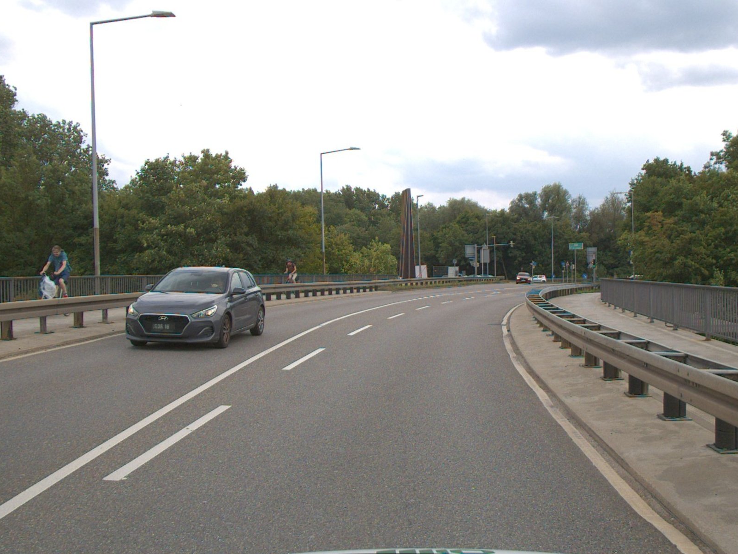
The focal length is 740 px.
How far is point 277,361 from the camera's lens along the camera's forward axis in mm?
11905

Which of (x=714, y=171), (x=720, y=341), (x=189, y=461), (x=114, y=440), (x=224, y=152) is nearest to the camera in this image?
(x=189, y=461)

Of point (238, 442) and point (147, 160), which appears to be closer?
point (238, 442)

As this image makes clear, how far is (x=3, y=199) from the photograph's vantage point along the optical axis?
53.7 meters

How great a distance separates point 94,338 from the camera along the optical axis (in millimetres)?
14716

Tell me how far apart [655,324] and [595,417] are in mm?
10701

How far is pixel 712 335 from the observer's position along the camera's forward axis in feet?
45.5

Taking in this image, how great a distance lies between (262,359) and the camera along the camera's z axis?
12153 mm

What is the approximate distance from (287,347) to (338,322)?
6.29 metres

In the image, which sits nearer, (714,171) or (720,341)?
(720,341)

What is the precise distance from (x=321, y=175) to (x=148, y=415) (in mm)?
40975

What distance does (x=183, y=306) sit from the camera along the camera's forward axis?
45.3 ft

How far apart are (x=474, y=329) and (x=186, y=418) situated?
12.4 meters

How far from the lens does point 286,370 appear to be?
1099 cm

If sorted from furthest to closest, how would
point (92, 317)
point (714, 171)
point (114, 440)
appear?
1. point (714, 171)
2. point (92, 317)
3. point (114, 440)

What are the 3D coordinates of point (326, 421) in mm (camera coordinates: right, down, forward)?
(-423, 1363, 7424)

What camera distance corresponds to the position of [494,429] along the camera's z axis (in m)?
7.30

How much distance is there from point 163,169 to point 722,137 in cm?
5904

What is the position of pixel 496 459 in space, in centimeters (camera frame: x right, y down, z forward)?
(105, 142, 607)

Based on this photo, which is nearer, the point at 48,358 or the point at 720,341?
the point at 48,358

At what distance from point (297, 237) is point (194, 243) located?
648 cm

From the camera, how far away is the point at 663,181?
75.3 metres

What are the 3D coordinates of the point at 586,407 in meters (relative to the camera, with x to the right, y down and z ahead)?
(2.37, 1.35, 8.04)
